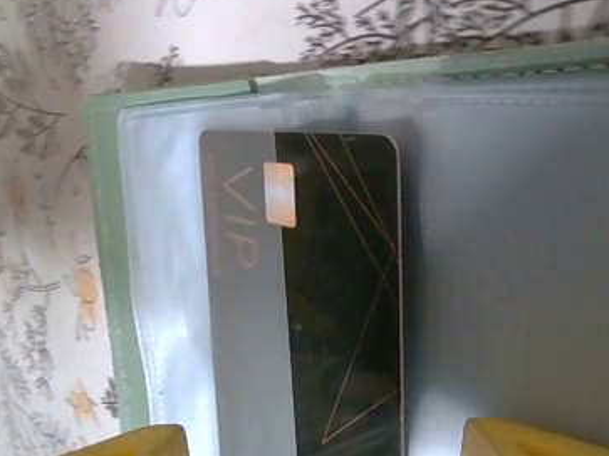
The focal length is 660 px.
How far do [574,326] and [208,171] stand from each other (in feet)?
0.26

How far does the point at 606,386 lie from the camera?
8.1 cm

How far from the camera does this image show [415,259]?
0.10m

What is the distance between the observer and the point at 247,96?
127 mm

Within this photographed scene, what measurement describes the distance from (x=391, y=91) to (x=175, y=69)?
6.8 centimetres

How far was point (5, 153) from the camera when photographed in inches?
9.53

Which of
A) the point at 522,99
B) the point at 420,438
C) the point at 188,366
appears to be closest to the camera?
the point at 522,99

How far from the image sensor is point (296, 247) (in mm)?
116

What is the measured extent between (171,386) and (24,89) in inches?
4.66

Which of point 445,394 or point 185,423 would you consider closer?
point 445,394

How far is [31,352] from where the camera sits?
0.25m

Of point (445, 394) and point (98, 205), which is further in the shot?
point (98, 205)

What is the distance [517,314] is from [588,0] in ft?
0.14

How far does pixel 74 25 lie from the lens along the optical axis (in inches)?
7.27

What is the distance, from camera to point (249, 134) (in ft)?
0.40

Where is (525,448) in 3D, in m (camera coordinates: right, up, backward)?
(0.027, -0.027, -0.081)

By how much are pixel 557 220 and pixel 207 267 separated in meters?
0.08

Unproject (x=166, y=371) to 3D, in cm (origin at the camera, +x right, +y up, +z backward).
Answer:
(-3.5, -3.6, -16.9)

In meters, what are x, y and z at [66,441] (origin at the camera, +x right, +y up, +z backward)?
(-0.086, -0.077, -0.240)

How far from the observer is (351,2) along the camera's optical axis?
0.11 metres

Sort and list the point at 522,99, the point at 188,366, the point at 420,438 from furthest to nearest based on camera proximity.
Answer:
the point at 188,366
the point at 420,438
the point at 522,99

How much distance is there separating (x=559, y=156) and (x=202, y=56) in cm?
8.6

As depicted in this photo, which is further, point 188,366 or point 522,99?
point 188,366
